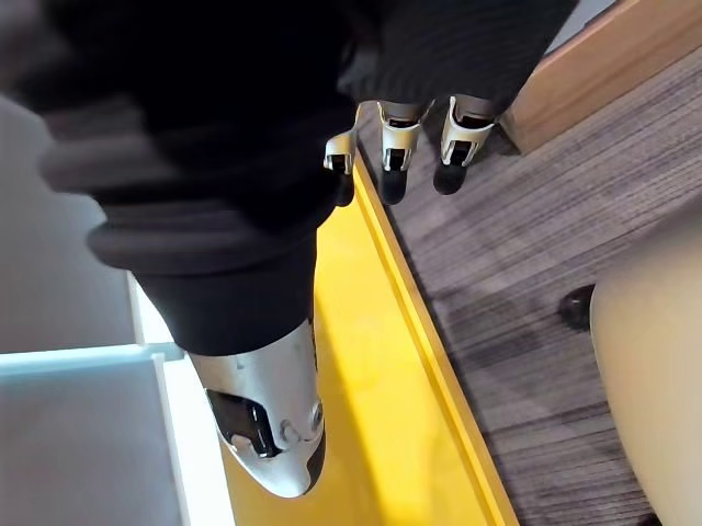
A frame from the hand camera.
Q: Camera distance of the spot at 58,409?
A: 0.730 m
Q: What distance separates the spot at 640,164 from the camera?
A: 0.472 m
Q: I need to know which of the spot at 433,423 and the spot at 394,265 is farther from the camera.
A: The spot at 394,265
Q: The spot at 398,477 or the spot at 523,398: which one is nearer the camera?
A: The spot at 398,477
